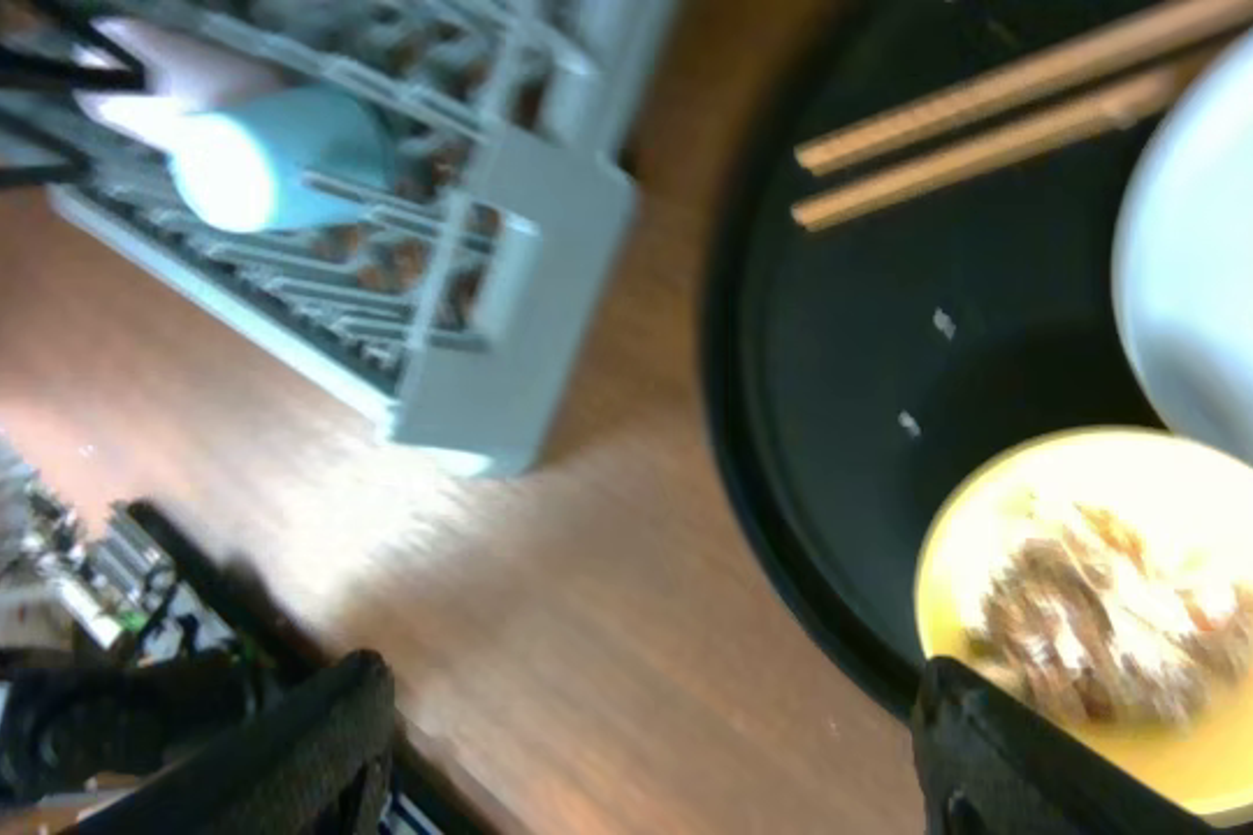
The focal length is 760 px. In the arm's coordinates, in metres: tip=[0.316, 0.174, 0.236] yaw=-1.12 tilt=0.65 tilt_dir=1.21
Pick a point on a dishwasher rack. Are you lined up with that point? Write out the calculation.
Dishwasher rack: at (460, 349)
Spot straight below the gripper: (923, 513)
Offset right in the picture ≈ -0.180 m
Offset up in the picture ≈ 0.068 m
Picture right, in the arm's axes = (cos(yaw), sin(yaw)) = (cos(-1.12), sin(-1.12)) = (0.436, -0.900)
Picture up, in the arm's axes = (-sin(yaw), cos(yaw)) = (0.900, 0.436)
Move = offset right × picture right + offset up × picture up = -0.180 × (0.436, -0.900) + 0.068 × (0.900, 0.436) = (-0.017, 0.192) m
New position = tip + move = (0.316, 0.174) + (-0.017, 0.192) = (0.299, 0.366) m
Distance to move = √((-0.017)² + 0.192²) = 0.193 m
Lined up (within 0.02 m)? 0.193 ≥ 0.02, so no
